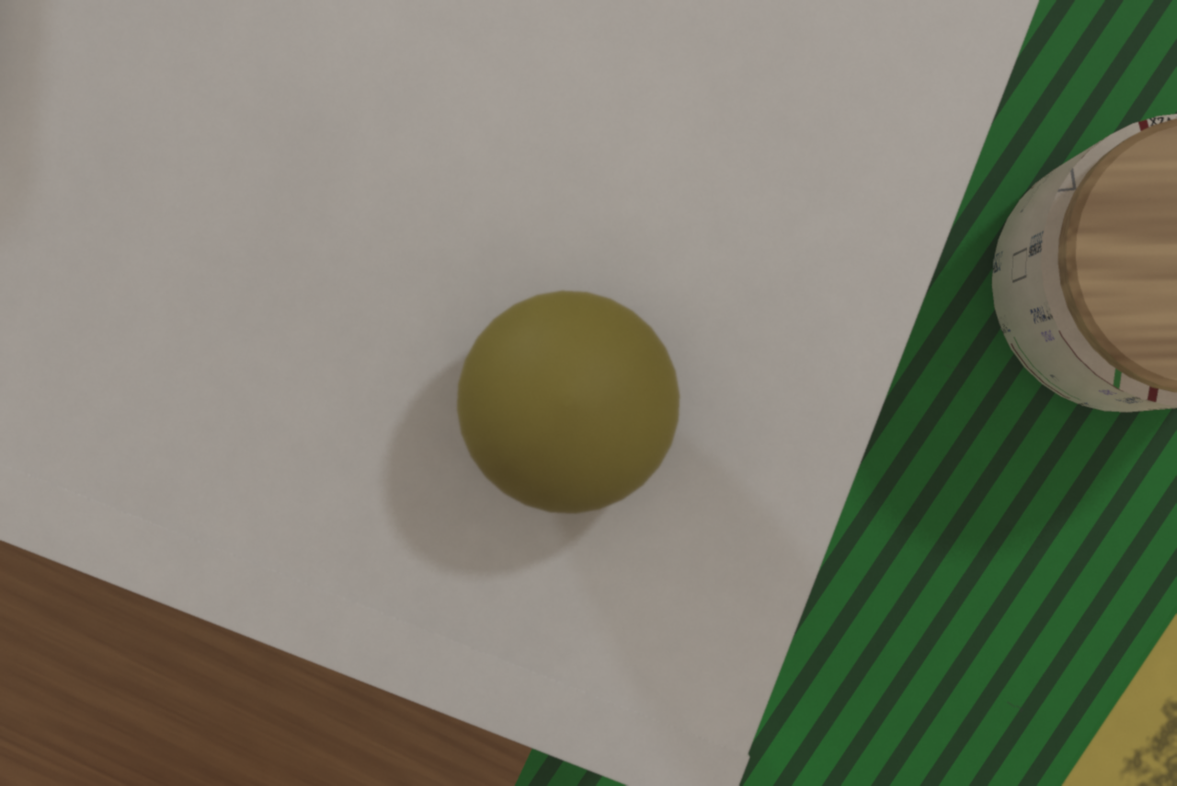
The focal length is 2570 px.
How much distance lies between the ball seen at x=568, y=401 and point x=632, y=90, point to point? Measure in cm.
around 7.2 cm

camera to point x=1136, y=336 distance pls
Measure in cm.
around 63.0 cm

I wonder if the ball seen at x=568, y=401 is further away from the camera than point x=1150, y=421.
nope

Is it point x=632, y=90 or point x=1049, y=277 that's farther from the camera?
point x=1049, y=277

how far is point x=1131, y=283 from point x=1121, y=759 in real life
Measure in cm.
around 106.9 cm

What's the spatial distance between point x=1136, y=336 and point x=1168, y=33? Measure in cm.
around 14.3 cm

